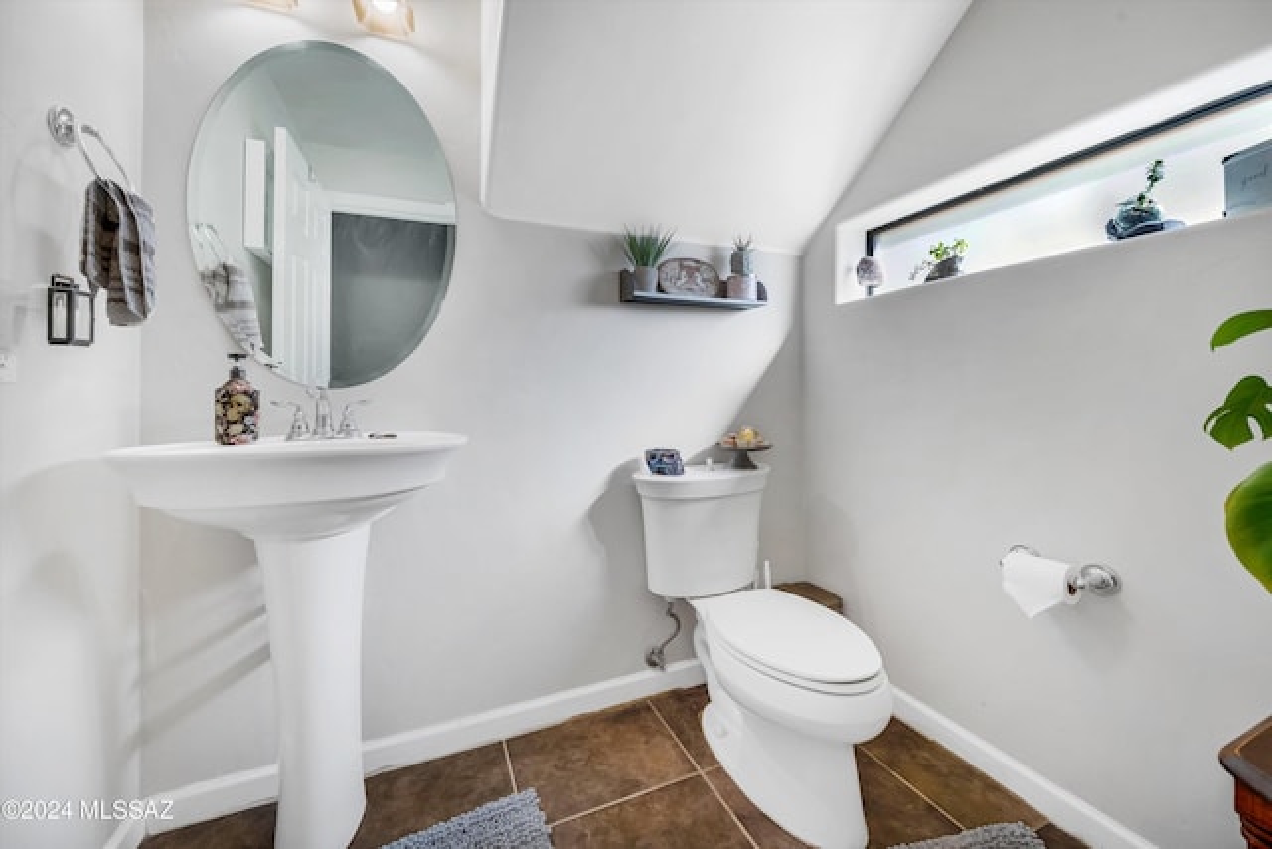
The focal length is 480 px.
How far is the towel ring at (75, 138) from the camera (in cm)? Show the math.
Endpoints: (47, 112), (133, 183)
Physical size ≈ 21.0 cm
Size in the image = √((133 − 47)² + (183 − 112)²) = 112 px
Depth = focal length × physical size / size in the image = 480 × 21.0 / 112 = 90.0 cm
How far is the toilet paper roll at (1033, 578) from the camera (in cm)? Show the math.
Endpoints: (1000, 573), (1072, 573)
Physical size ≈ 17.4 cm
Size in the image = 1072 − 1000 = 72 px
Depth = focal length × physical size / size in the image = 480 × 17.4 / 72 = 116.0 cm
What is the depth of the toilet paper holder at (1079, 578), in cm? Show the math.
Endpoints: (1004, 556), (1120, 585)
Physical size ≈ 27.6 cm
Size in the image = √((1120 − 1004)² + (585 − 556)²) = 120 px
Depth = focal length × physical size / size in the image = 480 × 27.6 / 120 = 110.4 cm
